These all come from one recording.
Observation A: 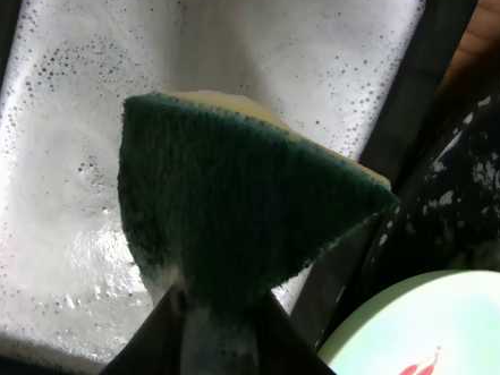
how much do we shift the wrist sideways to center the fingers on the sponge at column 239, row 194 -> Roughly 0.5 centimeters to the right for the sponge at column 239, row 194.
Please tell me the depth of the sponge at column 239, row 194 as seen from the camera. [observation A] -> It's roughly 8.2 centimeters from the lens.
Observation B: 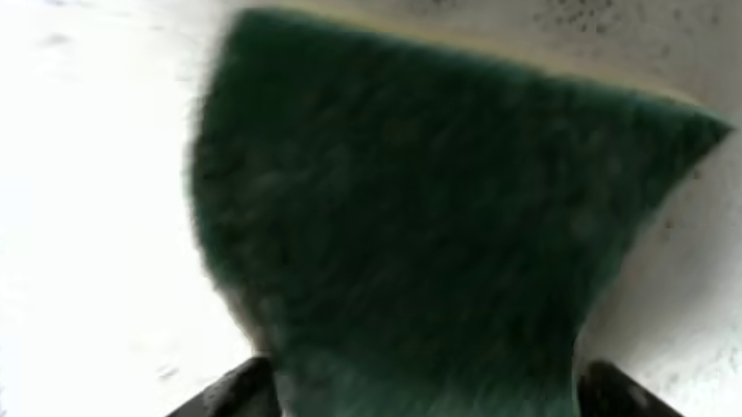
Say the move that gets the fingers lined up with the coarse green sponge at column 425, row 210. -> 0.0 centimeters to the right and 3.5 centimeters up in the tool frame.
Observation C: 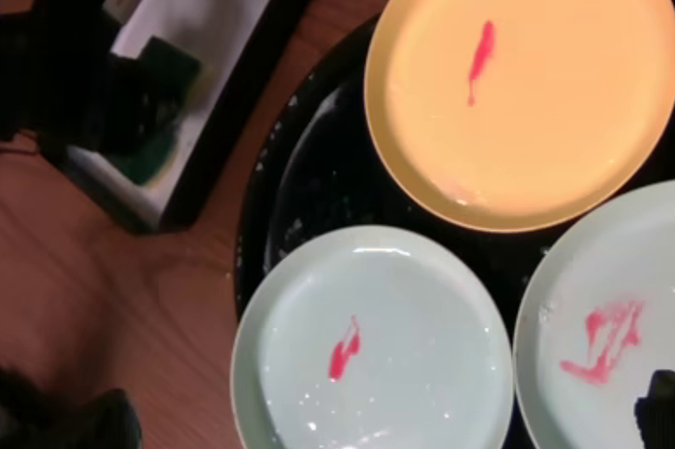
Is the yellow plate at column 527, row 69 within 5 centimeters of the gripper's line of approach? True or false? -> false
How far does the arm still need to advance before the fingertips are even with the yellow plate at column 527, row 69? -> 27.4 centimeters ahead.
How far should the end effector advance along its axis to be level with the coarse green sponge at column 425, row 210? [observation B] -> It's 0.6 centimeters.
